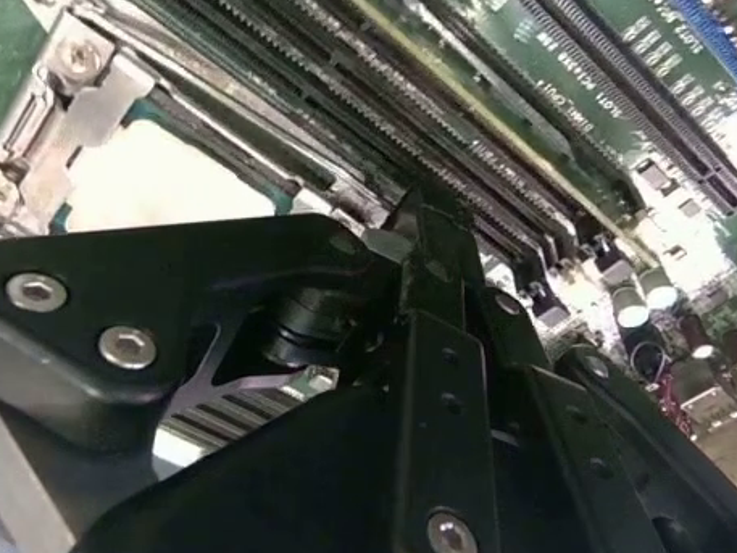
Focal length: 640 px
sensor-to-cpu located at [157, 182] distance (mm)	154
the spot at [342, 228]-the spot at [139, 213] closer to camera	spot at [342, 228]
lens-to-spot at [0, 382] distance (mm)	71
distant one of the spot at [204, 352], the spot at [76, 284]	spot at [204, 352]
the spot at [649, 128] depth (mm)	144
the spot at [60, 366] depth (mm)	68
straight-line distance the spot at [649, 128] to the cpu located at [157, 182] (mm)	116
